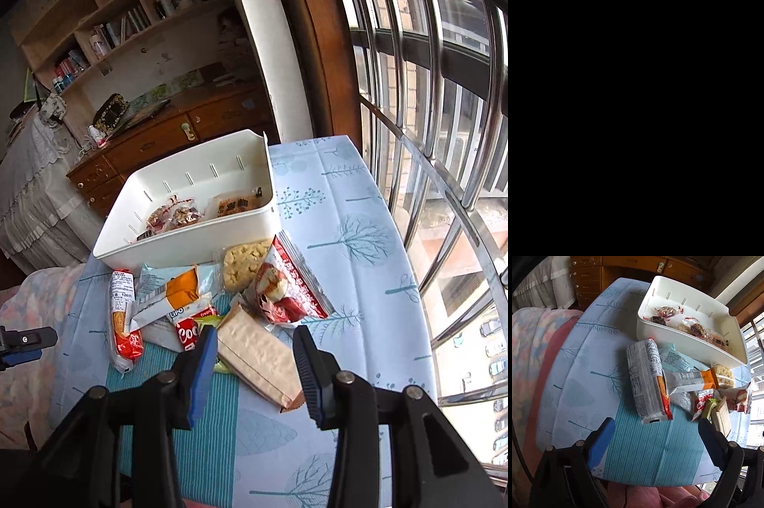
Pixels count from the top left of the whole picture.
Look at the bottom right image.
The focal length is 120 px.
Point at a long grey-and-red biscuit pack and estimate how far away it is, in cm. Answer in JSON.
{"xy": [646, 382], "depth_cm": 20.5}
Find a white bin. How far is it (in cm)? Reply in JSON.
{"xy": [687, 347], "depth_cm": 25.2}
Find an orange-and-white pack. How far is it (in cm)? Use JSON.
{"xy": [691, 380], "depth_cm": 22.0}
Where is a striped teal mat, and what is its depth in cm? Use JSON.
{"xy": [648, 450], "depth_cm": 22.6}
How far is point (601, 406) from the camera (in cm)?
22.2
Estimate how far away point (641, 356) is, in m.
0.215
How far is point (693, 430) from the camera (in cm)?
26.2
